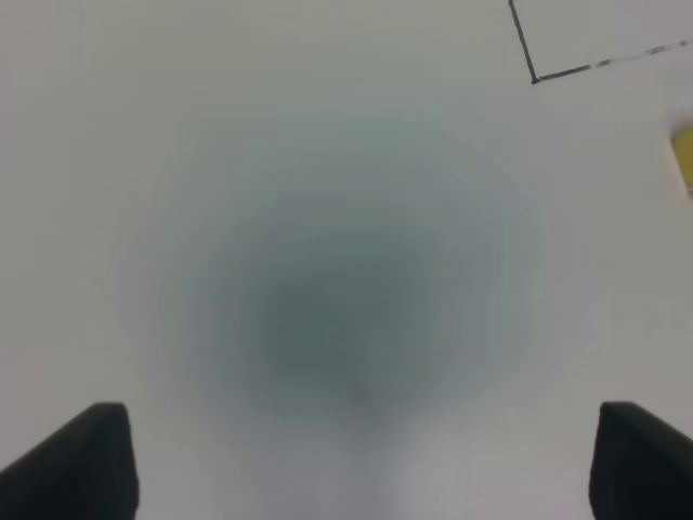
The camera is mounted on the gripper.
What's the depth of the surface at 449,143 in this frame?
Its depth is about 42.1 cm.
The surface at 399,323 — depth?
The depth is 40.9 cm.
Find the distance between the surface at 483,360 and the camera.
Looks like 40.3 cm.
